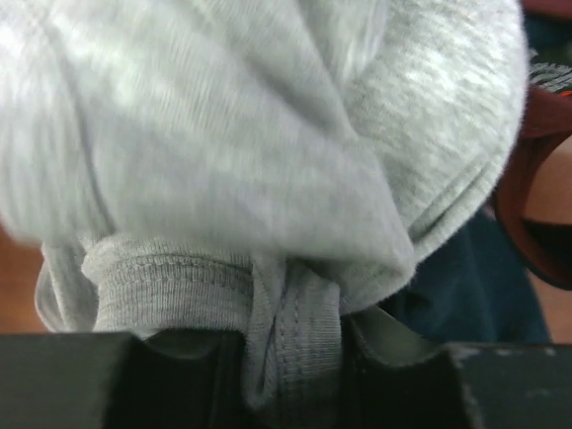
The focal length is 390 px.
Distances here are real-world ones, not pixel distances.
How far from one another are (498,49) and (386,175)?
0.123 ft

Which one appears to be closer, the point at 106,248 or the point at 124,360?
the point at 124,360

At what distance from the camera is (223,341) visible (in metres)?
0.073

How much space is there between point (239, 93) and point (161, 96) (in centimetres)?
1.6

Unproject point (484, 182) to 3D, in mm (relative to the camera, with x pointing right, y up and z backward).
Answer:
(51, 8, -98)

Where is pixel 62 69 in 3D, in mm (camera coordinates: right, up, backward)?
(-46, 30, -82)

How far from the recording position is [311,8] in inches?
3.29

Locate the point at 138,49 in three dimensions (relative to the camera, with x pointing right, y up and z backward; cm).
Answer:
(-3.0, 3.3, -8.0)

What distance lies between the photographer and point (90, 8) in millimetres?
81

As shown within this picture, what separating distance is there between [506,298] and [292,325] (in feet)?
0.655

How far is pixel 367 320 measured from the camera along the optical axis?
88mm

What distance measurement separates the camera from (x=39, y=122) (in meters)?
0.085

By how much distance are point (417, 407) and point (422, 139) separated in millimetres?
64

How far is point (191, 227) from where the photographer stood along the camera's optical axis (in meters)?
0.085

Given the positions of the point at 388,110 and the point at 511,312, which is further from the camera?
the point at 511,312

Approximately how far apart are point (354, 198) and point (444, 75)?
36 millimetres

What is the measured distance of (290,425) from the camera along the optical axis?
85mm

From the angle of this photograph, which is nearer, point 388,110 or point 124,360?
point 124,360

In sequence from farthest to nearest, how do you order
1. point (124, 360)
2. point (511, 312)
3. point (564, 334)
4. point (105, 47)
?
1. point (564, 334)
2. point (511, 312)
3. point (105, 47)
4. point (124, 360)

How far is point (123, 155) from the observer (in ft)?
0.271

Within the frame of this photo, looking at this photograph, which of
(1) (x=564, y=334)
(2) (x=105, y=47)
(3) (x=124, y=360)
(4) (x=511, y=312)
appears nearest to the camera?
(3) (x=124, y=360)

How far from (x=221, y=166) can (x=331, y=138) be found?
24mm

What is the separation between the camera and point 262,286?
0.086 metres
